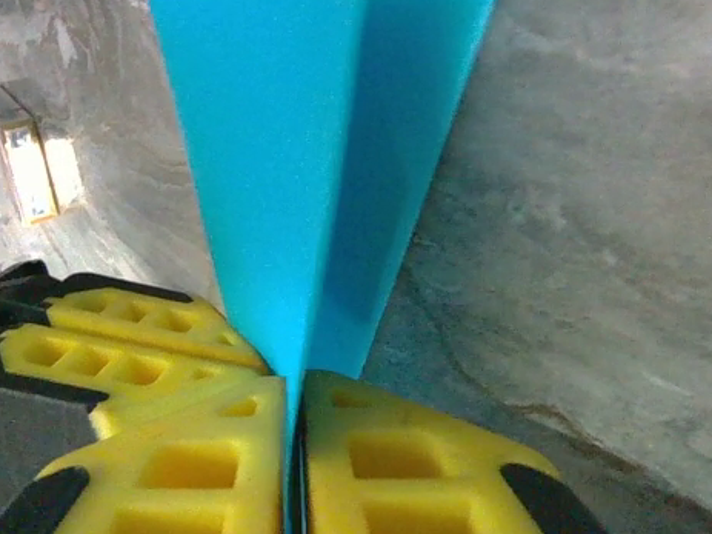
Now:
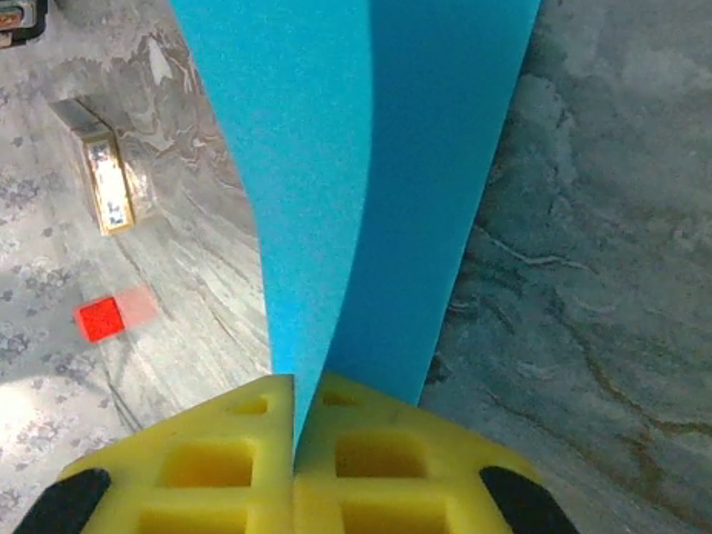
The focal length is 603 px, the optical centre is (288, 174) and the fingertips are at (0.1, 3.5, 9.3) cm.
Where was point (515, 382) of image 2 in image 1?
[383, 368]
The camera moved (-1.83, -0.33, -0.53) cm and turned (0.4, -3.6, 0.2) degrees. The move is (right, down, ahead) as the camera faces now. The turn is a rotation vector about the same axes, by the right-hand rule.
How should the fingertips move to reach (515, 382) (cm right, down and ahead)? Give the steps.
Same point in image 1: (383, 368)
Lens distortion: small
Corrected for the turn = (383, 368) rotated by (-0.4, 3.6, -0.2) degrees = (423, 375)
Shift in x = 423 − 515 = -92 px
Pixels from centre = 423 − 288 = 135 px
Depth = (focal length × move right − pixels from centre × move ahead) / shift = (603 × (-1.83) − 135 × (-0.53)) / (-92) = (-1103.49 − (-71.55)) / (-92) = -1031.94 / (-92) = 11.2 cm
Right of the camera = (x − centre x) × depth / focal length = (515 − 288) × 11.2 / 603 = 4.2 cm
Down from the camera = (y − centre y) × depth / focal length = (382 − 174) × 11.2 / 603 = 3.9 cm
Offset = (right, down, depth) − fingertips = (4.2, 3.9, 11.2) − (0.1, 3.5, 9.3) = (4.1, 0.4, 1.9) cm
Is that point where the fingertips would close? no
